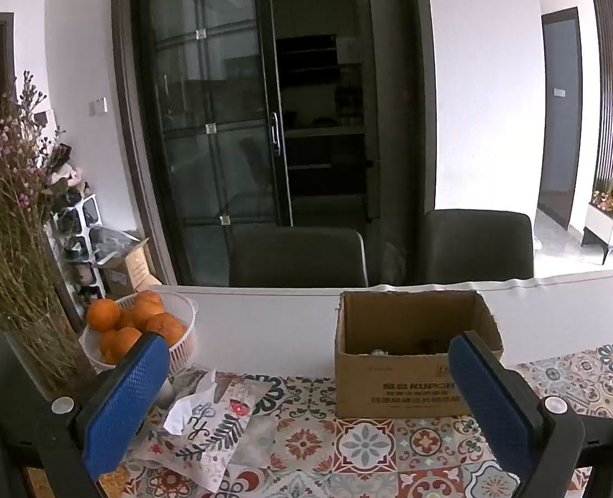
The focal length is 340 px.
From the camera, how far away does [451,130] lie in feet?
4.562

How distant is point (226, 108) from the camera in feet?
5.140

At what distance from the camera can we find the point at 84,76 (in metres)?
1.415

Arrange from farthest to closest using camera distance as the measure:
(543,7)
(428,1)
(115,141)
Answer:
(543,7) → (115,141) → (428,1)

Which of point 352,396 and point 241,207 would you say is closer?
point 352,396

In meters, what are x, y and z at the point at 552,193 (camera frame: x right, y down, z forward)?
(2.818, -0.608, 3.100)

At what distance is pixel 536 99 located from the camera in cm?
125.1

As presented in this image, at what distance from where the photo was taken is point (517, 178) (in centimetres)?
144.8

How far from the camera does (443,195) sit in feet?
5.043

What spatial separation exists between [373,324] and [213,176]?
1424mm

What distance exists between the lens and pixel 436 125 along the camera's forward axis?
138.9 cm

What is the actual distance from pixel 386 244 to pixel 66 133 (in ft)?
6.724

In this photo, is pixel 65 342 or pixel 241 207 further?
pixel 241 207

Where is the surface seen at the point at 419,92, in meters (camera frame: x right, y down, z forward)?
(0.528, -0.730, 1.405)

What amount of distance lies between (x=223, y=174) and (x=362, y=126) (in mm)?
787

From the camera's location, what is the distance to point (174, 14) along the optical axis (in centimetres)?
134.5

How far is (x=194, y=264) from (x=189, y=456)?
173.1 centimetres

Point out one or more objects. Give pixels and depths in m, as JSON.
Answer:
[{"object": "fruit basket", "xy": [181, 324], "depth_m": 0.597}]
